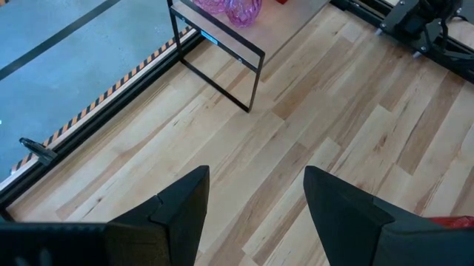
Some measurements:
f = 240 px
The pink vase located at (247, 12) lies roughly 34.7 cm from the fingertips.
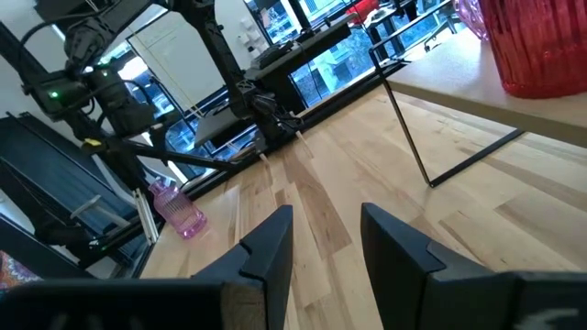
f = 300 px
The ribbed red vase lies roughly 13.2 cm from the fingertips.
